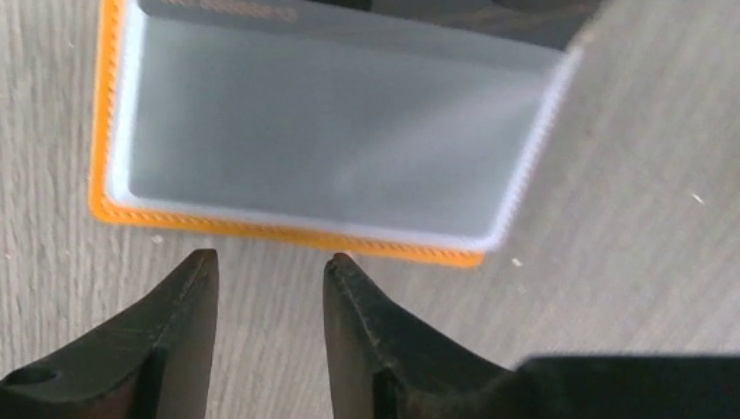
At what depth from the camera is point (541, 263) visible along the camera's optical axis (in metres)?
0.185

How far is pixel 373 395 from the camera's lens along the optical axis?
70 mm

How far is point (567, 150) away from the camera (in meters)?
0.162

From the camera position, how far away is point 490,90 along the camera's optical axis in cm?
12.9

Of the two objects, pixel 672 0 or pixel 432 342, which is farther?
pixel 672 0

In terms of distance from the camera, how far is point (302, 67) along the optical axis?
0.117 meters

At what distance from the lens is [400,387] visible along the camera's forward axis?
6.6 centimetres

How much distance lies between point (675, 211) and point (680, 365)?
16.0cm

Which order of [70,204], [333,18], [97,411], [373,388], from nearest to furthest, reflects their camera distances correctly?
1. [97,411]
2. [373,388]
3. [333,18]
4. [70,204]

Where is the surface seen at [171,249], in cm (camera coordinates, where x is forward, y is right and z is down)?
(15.6, -5.3, 1.1)

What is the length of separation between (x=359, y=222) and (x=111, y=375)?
7.9 cm

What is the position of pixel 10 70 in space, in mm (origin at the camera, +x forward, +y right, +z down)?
(119, -77, -30)

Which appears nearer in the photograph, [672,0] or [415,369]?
[415,369]

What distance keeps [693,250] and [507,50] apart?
4.19 inches

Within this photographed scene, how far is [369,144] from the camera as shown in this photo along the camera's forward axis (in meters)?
0.130

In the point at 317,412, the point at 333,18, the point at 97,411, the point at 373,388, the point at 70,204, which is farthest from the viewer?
the point at 317,412

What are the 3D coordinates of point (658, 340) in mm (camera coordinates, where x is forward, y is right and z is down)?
(217, 94, 43)

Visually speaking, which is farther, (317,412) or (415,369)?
(317,412)

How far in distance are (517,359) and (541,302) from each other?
2.6 centimetres

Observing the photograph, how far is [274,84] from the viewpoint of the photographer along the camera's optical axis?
0.118 m

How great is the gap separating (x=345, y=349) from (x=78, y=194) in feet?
0.271

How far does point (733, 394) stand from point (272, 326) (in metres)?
0.154

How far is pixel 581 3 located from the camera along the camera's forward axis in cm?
11.3
